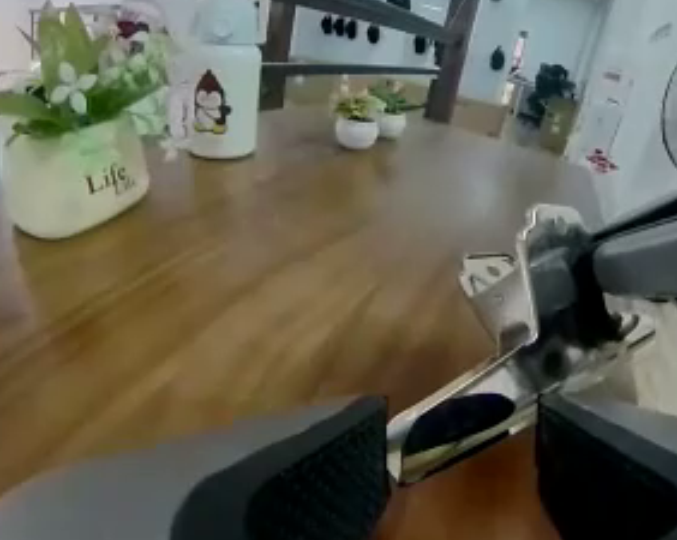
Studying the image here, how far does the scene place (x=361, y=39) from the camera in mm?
3759

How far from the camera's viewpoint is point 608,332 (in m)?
0.127

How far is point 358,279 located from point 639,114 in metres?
2.507

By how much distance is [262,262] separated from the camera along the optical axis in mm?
282

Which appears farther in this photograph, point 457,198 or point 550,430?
point 457,198

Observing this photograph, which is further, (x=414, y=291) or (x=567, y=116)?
(x=567, y=116)

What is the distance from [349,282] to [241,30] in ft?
1.023

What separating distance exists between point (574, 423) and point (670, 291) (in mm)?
83

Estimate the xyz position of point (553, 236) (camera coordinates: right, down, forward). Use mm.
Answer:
(86, -12, 128)

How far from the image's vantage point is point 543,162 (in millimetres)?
623

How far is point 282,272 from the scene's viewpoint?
10.77 inches

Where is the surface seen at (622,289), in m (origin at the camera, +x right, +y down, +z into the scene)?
(0.112, 0.012, 0.116)

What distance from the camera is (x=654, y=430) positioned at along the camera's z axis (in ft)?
0.170

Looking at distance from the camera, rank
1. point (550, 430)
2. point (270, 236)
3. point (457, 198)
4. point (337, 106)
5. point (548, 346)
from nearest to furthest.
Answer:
point (550, 430), point (548, 346), point (270, 236), point (457, 198), point (337, 106)

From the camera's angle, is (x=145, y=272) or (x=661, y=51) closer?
(x=145, y=272)

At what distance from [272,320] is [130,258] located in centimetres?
12.5

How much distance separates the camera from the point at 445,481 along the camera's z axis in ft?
0.495

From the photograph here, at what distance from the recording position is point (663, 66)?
131.0 centimetres

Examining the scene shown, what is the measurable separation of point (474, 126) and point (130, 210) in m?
3.704

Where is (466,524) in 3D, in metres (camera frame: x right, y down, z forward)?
(0.046, 0.109, 0.134)

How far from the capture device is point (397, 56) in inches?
140.98

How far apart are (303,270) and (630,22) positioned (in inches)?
142.98

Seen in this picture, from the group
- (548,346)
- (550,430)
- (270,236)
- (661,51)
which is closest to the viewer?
(550,430)
